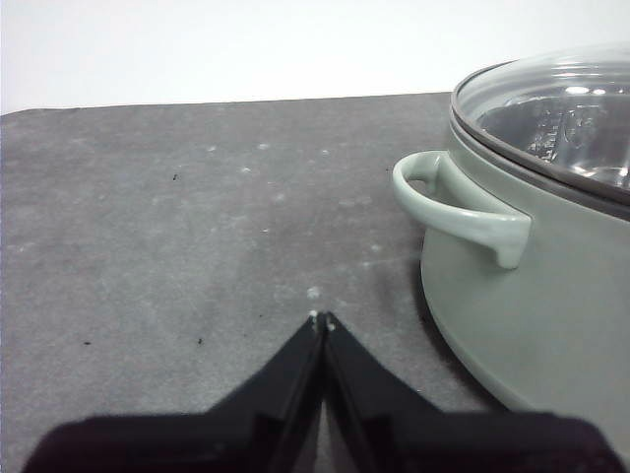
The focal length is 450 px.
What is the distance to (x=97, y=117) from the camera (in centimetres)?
67.3

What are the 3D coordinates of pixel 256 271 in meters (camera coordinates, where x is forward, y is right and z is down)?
(0.349, -0.052, 0.027)

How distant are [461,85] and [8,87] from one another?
2.385ft

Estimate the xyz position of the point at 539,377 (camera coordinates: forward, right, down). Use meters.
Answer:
(0.194, 0.094, 0.061)

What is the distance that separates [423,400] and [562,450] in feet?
0.10

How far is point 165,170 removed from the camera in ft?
1.67

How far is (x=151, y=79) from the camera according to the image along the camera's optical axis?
0.70m

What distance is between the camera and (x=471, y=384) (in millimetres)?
256

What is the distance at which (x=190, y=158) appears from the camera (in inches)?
21.21

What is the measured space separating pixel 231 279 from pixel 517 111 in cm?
23.1

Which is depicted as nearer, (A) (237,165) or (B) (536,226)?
(B) (536,226)

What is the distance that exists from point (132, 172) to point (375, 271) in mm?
317

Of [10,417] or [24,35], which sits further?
[24,35]

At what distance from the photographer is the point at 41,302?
12.70 inches

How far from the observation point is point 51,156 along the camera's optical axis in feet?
1.82

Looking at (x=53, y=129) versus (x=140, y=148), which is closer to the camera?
(x=140, y=148)

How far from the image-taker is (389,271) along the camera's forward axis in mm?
345

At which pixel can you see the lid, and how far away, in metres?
[551, 109], 0.301 metres
